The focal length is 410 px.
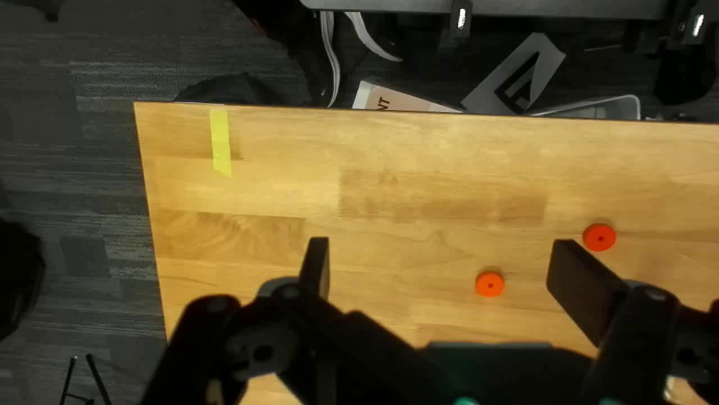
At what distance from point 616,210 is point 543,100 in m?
0.736

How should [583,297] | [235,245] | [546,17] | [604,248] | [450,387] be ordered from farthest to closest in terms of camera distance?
[235,245] → [604,248] → [546,17] → [583,297] → [450,387]

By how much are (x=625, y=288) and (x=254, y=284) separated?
548 millimetres

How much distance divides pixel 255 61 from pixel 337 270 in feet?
2.776

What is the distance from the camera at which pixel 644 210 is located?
0.517 metres

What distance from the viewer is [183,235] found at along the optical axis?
0.596m

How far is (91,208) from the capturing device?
1.420 meters

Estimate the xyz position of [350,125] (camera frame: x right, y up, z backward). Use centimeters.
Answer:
(-1.3, 10.0, -51.3)

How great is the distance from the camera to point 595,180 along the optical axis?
0.511 m

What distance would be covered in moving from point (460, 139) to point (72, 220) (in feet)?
4.848

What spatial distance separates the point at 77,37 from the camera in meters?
1.245

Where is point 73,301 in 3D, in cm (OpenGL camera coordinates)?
(-107.9, -36.0, -155.1)

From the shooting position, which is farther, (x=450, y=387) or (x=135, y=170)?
(x=135, y=170)

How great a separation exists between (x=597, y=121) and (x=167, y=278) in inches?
24.50

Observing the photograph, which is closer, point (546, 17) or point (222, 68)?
point (546, 17)

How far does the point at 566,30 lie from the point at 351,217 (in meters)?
0.918

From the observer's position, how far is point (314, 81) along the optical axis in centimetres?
109.7

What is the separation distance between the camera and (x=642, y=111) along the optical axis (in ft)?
3.759

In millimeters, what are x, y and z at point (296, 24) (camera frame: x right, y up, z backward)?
(-151, 426, -971)

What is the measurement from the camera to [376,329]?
0.305ft

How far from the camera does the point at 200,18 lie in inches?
46.45

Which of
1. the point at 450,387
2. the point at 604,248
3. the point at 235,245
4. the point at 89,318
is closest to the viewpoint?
the point at 450,387

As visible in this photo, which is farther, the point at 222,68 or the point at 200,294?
the point at 222,68
